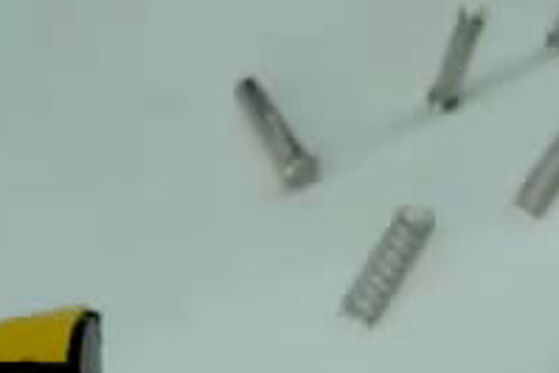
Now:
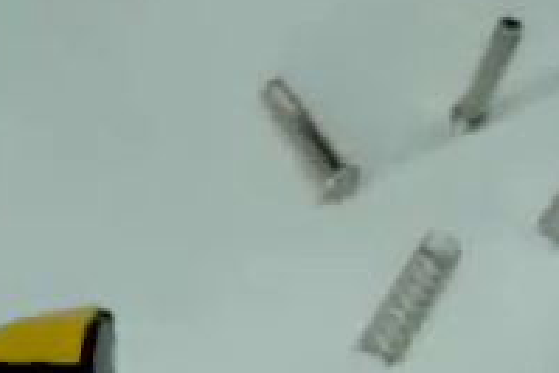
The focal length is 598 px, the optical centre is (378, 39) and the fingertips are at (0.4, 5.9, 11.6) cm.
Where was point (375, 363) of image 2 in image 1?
[355, 325]
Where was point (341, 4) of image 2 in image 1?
[314, 6]
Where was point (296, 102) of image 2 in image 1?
[266, 99]
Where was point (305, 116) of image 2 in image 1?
[275, 112]
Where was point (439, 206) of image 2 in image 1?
[414, 185]
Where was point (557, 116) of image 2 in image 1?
[529, 96]
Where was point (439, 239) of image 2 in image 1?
[415, 211]
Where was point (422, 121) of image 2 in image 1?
[395, 110]
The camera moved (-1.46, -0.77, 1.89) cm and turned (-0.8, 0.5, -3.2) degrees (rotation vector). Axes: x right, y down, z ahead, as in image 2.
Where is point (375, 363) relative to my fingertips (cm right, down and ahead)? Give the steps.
In image 1: (355, 325)
Lens distortion: too large to triangulate
Estimated depth ≈ 18.1 cm
Right of the camera ≈ -0.1 cm
Down from the camera ≈ 11.0 cm
From the fingertips = (right, down, depth) − fingertips = (-0.1, 11.0, 18.1) − (0.4, 5.9, 11.6) = (-0.5, 5.1, 6.5) cm
Would the fingertips close on that exact spot? no
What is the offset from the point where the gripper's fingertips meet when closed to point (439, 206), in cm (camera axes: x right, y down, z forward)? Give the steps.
In image 1: (414, 185)
Lens distortion: small
With the camera's turn undone = (414, 185) rotated by (0.8, -0.5, 3.2) degrees = (401, 178)
Parallax in x = 401 − 439 = -38 px
Pixels from centre = 401 − 378 = 23 px
Depth = (focal length × move right − pixels from centre × move ahead) / parallax = (598 × (-1.46) − 23 × 1.89) / (-38) = (-873.08 − 43.47) / (-38) = -916.55 / (-38) = 24.1 cm
Right of the camera ≈ 2.5 cm
Down from the camera ≈ 7.0 cm
From the fingertips = (right, down, depth) − fingertips = (2.5, 7.0, 24.1) − (0.4, 5.9, 11.6) = (2.1, 1.1, 12.5) cm
Would the fingertips close on that exact spot? no
